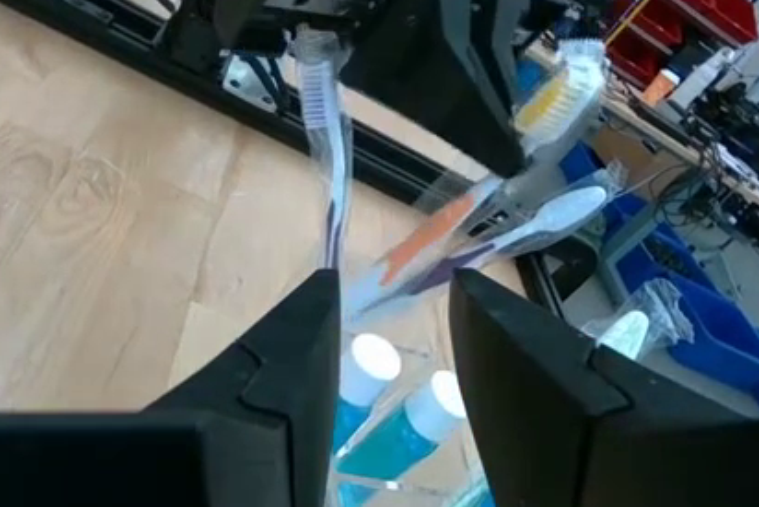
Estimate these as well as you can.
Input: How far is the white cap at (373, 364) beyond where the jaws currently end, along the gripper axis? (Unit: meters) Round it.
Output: 0.10 m
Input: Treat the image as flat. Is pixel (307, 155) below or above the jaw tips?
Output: above
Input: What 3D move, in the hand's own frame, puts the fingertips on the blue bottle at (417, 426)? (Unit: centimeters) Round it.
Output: right 2 cm, down 12 cm and forward 10 cm
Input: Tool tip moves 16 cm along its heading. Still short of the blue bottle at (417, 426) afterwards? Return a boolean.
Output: false
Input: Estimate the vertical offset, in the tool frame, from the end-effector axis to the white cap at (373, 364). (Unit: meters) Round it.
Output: down 0.09 m
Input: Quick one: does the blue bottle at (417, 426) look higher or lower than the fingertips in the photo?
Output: lower
